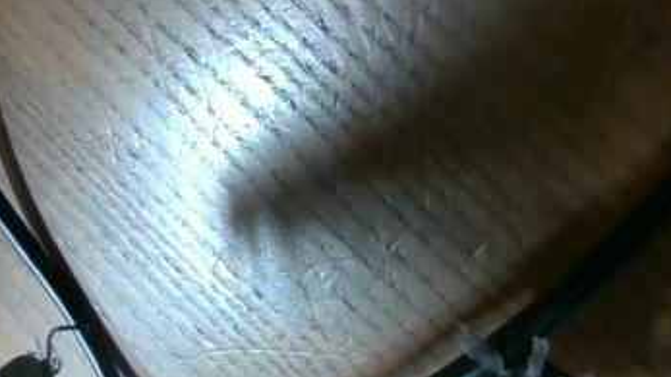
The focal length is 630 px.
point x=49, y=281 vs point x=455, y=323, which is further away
Point x=49, y=281

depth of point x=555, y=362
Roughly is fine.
Approximately 105mm

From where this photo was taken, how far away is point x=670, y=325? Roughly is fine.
Approximately 97mm

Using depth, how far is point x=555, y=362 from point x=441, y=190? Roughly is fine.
Approximately 34mm

